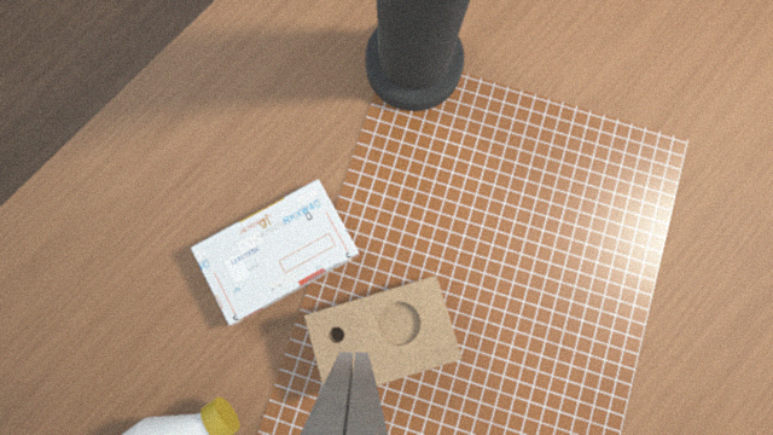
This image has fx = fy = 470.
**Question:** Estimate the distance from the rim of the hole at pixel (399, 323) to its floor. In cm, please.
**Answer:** 0.6

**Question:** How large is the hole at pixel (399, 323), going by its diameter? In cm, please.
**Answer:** 3.3

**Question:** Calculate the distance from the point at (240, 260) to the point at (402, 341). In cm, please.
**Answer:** 14.9

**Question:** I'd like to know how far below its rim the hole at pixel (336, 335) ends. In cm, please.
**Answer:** 1.9

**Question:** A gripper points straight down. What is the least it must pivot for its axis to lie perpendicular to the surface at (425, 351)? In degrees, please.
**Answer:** 0

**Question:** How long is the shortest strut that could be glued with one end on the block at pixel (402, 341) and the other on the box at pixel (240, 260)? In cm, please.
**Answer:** 2.4

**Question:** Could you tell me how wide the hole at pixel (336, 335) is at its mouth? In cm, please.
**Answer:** 1.3

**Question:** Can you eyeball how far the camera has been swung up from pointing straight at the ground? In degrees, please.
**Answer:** 9

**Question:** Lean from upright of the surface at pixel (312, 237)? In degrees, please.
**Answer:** 90

